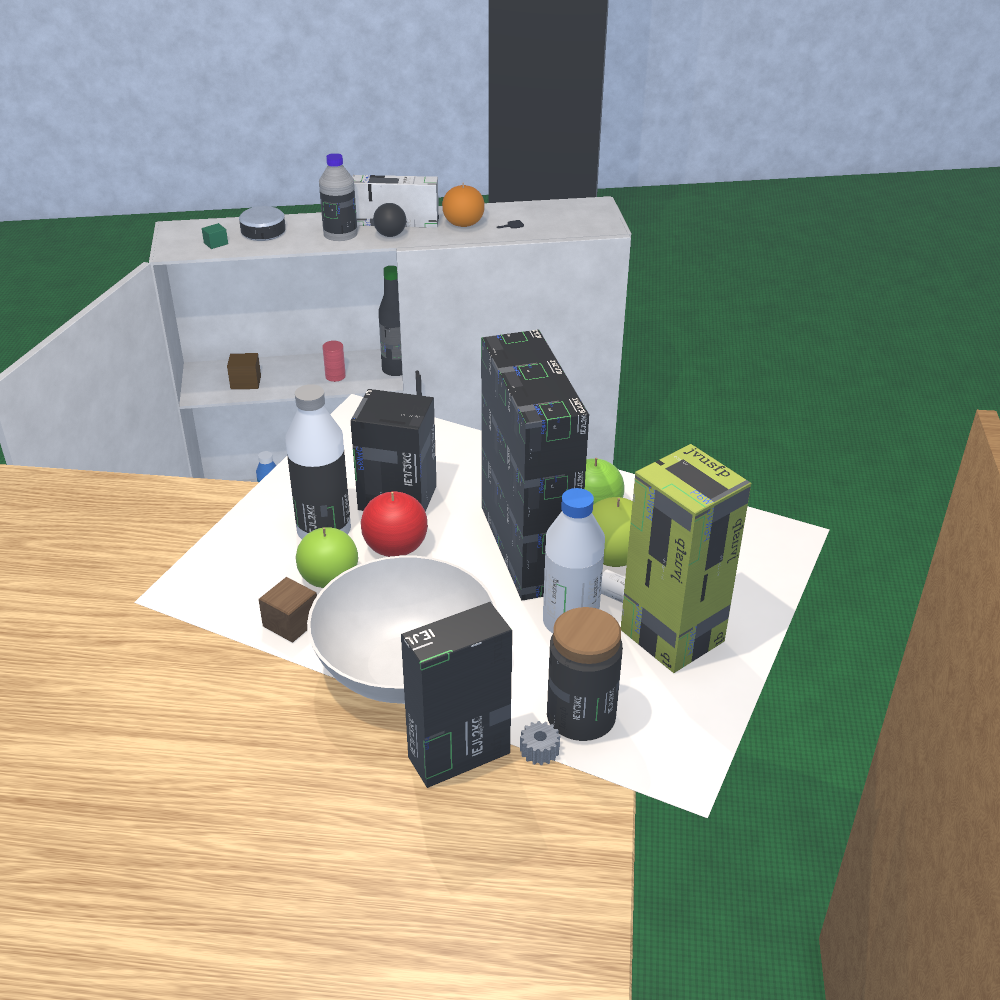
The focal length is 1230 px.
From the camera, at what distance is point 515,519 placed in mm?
1248

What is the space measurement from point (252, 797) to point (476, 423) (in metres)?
1.555

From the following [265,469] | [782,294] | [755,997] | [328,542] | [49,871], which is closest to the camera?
[49,871]

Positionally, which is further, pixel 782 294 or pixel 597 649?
pixel 782 294

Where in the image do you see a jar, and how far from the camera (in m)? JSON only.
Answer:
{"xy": [584, 673], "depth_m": 1.074}

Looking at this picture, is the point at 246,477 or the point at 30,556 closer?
the point at 30,556

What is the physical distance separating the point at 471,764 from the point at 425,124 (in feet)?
10.092

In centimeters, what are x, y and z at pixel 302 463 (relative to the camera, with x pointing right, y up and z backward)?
(-20.6, 3.8, -128.4)

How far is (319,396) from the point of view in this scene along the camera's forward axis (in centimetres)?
125.7

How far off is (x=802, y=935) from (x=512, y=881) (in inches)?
41.91

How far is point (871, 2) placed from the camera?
149.45 inches

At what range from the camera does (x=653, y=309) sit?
342.9cm

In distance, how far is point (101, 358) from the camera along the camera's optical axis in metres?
2.186

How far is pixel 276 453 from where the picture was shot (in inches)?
108.90

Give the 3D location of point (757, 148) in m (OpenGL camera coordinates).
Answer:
(0.845, 1.153, -4.043)

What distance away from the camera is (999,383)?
314.5cm

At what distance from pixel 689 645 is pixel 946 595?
349mm

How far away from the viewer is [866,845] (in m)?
1.643
